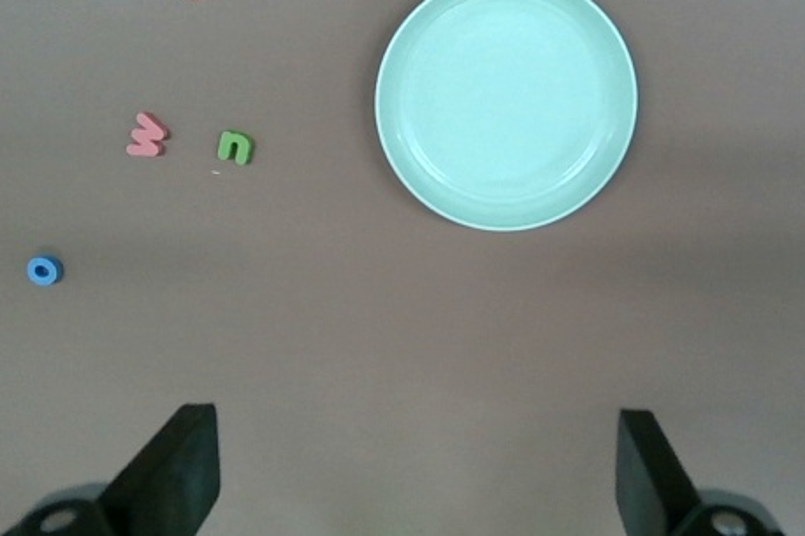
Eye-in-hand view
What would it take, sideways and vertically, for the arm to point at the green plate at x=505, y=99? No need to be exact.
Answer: Right 4 cm, then up 8 cm.
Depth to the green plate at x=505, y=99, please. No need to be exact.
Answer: Roughly 53 cm.
